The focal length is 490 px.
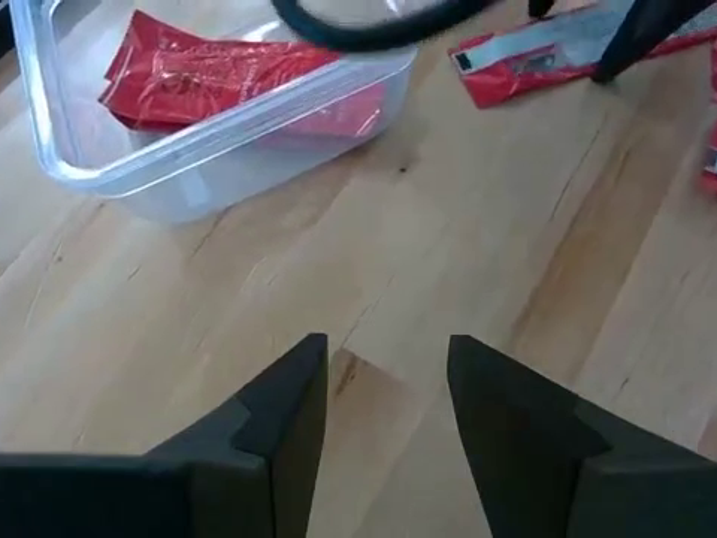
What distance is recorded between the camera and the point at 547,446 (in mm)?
65

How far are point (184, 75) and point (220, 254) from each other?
115mm

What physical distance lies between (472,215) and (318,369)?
0.520ft

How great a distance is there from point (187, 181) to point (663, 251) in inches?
8.15

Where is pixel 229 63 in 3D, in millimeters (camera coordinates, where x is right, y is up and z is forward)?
(-75, 118, 276)

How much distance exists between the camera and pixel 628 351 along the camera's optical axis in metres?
0.193

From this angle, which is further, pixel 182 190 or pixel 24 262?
pixel 24 262

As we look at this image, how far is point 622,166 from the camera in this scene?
0.230m

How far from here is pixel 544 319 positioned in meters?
0.202

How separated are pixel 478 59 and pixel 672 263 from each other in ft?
0.482

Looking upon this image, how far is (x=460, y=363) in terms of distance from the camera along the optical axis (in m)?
0.099

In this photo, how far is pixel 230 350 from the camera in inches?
8.34

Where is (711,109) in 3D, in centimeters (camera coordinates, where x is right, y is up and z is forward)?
(17.1, 7.7, 23.8)

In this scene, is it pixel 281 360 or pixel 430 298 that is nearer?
pixel 281 360

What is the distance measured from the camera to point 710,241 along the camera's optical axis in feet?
0.685

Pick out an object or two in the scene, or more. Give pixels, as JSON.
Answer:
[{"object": "clear container", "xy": [212, 111]}]

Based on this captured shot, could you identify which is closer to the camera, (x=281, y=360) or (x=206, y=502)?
(x=206, y=502)

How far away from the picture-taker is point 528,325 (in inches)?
7.95
